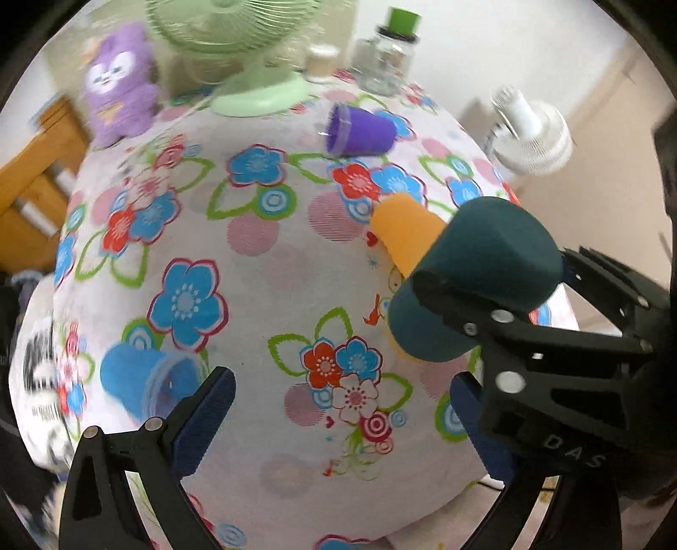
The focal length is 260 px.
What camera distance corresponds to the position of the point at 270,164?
27.9cm

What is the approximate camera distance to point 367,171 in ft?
0.979

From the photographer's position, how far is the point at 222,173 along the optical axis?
0.874ft

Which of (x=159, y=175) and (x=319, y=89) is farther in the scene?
(x=319, y=89)

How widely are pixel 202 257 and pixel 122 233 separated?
0.128 meters

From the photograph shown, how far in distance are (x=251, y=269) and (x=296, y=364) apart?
97 mm

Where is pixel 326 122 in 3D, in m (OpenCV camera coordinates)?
(-0.021, -0.254, 0.322)

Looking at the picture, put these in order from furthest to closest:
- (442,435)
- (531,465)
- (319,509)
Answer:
(442,435), (319,509), (531,465)

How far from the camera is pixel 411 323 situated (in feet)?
0.485

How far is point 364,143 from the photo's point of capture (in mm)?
268

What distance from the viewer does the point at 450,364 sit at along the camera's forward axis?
0.772 feet

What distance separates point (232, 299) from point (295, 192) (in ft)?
0.447

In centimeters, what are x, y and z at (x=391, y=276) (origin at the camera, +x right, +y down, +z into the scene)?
(5.0, -1.8, 25.5)

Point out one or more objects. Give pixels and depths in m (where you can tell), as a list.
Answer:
- teal cup [478, 279]: 0.092 m
- blue cup [144, 381]

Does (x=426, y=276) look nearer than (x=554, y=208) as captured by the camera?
Yes

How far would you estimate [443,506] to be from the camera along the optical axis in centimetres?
18.5

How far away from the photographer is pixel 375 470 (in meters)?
0.193

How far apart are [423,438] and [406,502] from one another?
0.070 metres
